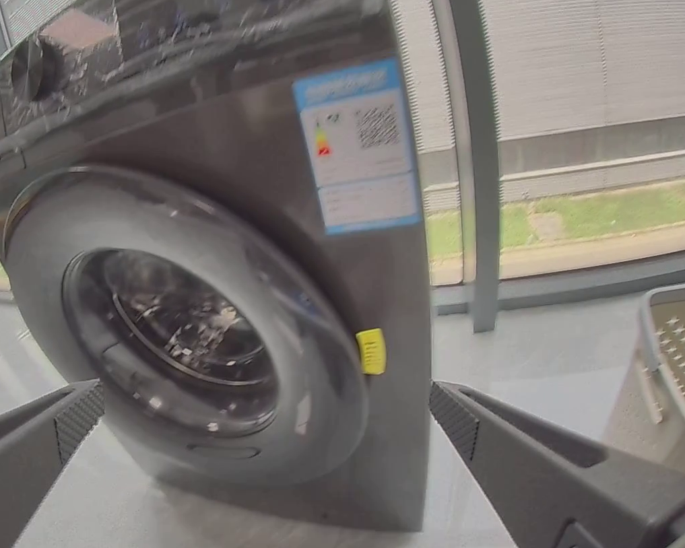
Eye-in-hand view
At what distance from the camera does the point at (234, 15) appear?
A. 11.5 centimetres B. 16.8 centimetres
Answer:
B
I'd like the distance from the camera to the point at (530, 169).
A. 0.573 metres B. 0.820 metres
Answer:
B
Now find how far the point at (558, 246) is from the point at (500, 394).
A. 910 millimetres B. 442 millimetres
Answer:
B
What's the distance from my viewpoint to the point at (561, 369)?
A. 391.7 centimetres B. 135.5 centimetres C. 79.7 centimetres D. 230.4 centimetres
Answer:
C
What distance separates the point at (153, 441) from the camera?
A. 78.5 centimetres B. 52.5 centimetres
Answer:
B
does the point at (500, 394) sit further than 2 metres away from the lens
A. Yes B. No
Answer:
B
